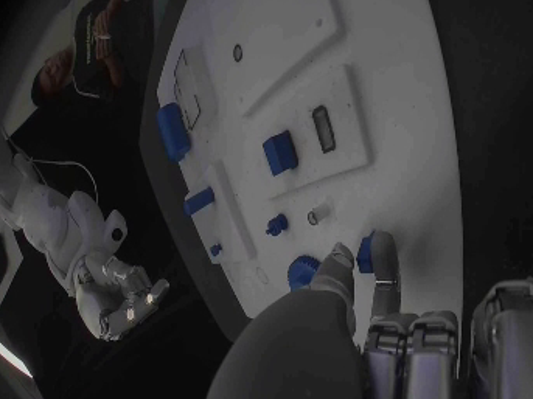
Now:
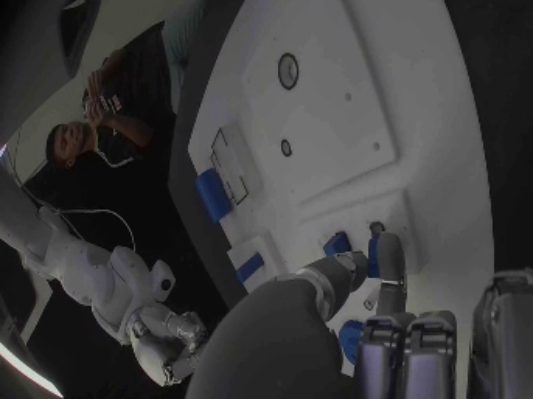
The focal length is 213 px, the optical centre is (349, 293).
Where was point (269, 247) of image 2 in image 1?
[220, 178]
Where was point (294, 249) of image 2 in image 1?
[244, 175]
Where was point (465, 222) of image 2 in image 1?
[417, 93]
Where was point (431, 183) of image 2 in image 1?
[377, 56]
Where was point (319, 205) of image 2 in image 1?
[266, 112]
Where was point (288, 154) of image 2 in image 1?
[239, 59]
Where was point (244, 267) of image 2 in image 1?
[192, 200]
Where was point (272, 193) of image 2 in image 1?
[225, 113]
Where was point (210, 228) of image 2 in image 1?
[171, 175]
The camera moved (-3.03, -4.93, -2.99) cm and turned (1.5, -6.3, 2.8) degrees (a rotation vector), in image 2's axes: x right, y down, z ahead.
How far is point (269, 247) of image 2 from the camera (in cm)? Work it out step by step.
Same point in image 1: (220, 178)
Lens distortion: too large to triangulate
Depth: about 25.4 cm
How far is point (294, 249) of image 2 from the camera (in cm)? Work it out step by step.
Same point in image 1: (244, 175)
Lens distortion: too large to triangulate
Depth: about 24.0 cm
